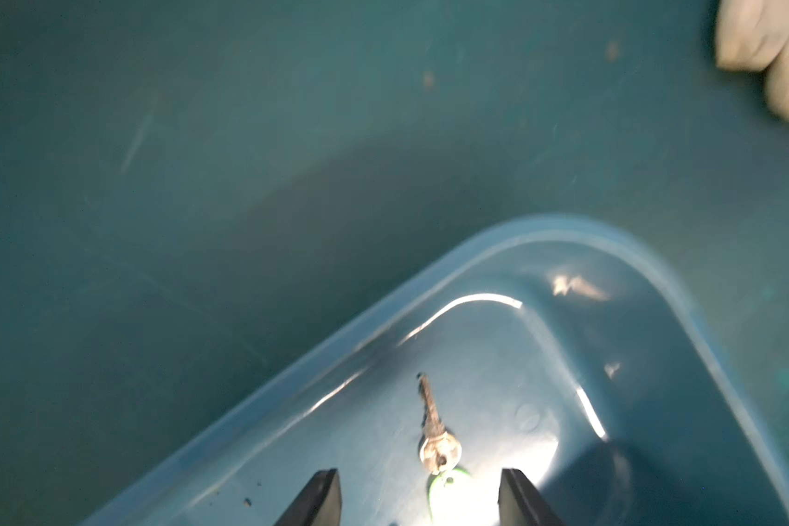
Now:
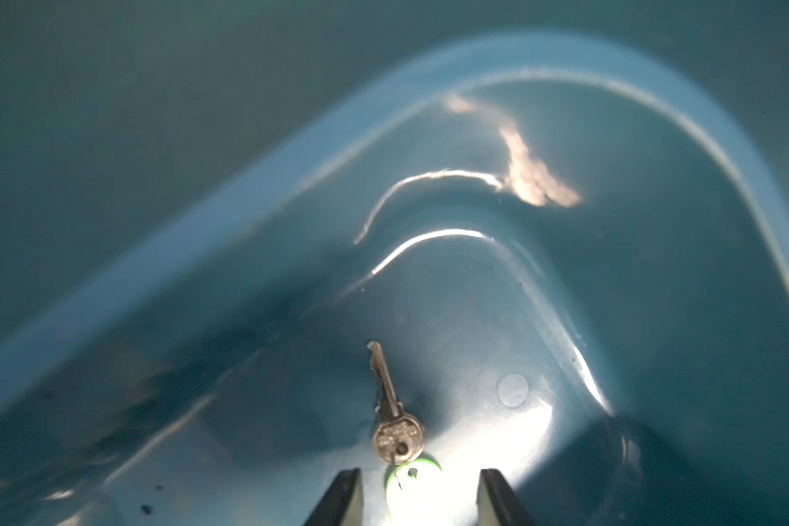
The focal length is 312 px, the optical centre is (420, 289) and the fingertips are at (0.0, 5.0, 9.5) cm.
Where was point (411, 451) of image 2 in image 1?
[449, 463]
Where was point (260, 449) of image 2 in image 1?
[335, 458]
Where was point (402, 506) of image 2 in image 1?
[441, 510]
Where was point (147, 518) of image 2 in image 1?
[248, 508]
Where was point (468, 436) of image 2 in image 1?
[493, 452]
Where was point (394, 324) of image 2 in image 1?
[438, 363]
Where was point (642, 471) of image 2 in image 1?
[633, 486]
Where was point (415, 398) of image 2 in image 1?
[452, 421]
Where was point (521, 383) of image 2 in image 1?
[533, 412]
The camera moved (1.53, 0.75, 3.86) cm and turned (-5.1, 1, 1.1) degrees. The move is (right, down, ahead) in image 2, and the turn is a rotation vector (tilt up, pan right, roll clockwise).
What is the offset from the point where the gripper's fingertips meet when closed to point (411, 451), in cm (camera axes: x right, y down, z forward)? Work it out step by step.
Same point in image 1: (449, 463)
Lens distortion: small
Corrected for the turn = (449, 463) rotated by (5.1, -1, -1.1) degrees = (445, 427)
Disparity in x = 445 - 411 = 34 px
Pixels from centre = 445 - 420 = 25 px
Depth = (focal length × move right - pixels from centre × move ahead) / disparity = (312 × 1.53 - 25 × 3.86) / 34 = (477.36 - 96.5) / 34 = 380.86 / 34 = 11.2 cm
Right of the camera ≈ -0.3 cm
Down from the camera ≈ 5.4 cm
Offset = (right, down, depth) - fingertips = (-0.3, 5.4, 11.2) - (0.0, 5.0, 9.5) = (-0.3, 0.4, 1.7) cm
Is that point where the fingertips would close? maybe
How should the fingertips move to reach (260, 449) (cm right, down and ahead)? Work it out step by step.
Same point in image 1: (335, 458)
Lens distortion: small
Corrected for the turn = (335, 458) rotated by (5.1, -1, -1.1) degrees = (336, 426)
Disparity in x = 336 - 260 = 76 px
Pixels from centre = 336 - 420 = -84 px
Depth = (focal length × move right - pixels from centre × move ahead) / disparity = (312 × 1.53 - (-84) × 3.86) / 76 = (477.36 - (-324.24)) / 76 = 801.6 / 76 = 10.5 cm
Right of the camera ≈ -5.4 cm
Down from the camera ≈ 5.0 cm
Offset = (right, down, depth) - fingertips = (-5.4, 5.0, 10.5) - (0.0, 5.0, 9.5) = (-5.4, 0.0, 1.0) cm
Is that point where the fingertips would close? no
